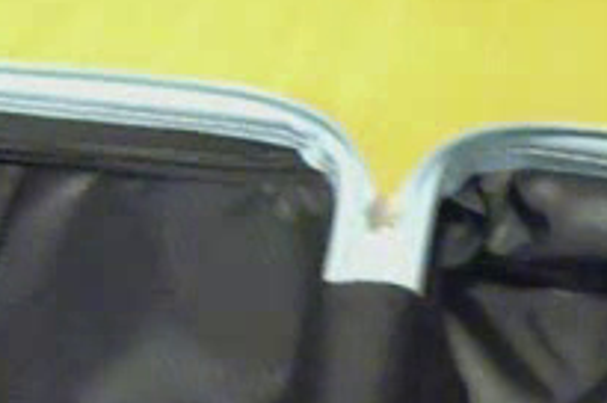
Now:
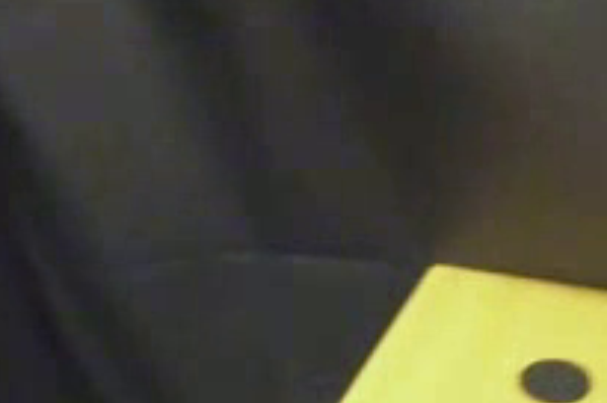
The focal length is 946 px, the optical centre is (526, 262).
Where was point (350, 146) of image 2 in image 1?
out of view
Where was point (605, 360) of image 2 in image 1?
out of view
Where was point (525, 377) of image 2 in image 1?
out of view
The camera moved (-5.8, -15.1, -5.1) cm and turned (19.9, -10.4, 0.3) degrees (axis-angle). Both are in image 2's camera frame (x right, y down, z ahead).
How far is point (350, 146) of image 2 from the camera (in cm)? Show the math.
Same point in image 1: out of view, so can't triangulate
Estimated depth ≈ 74.0 cm
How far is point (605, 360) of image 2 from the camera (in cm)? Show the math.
Same point in image 1: out of view, so can't triangulate
Estimated depth ≈ 69.6 cm
